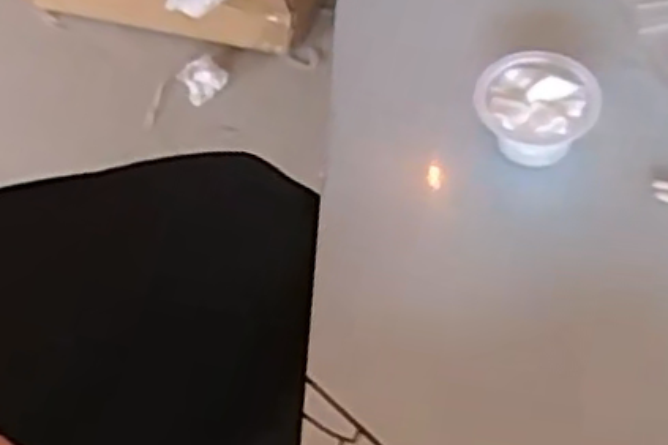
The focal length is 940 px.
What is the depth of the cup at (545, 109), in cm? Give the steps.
Endpoints: (473, 106), (601, 106)
Actual span ≈ 5.8 cm
Span in the image = 601 - 473 = 128 px
Depth = focal length · actual span / span in the image = 940 · 5.8 / 128 = 42.6 cm
